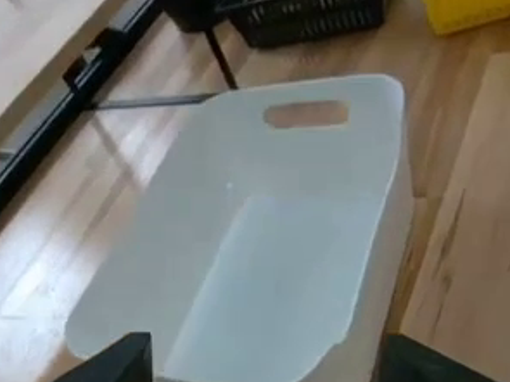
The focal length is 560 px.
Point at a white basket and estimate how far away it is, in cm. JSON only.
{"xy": [261, 260], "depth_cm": 37.3}
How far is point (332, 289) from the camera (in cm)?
33.3
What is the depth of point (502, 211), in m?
0.323
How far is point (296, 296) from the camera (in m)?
0.341
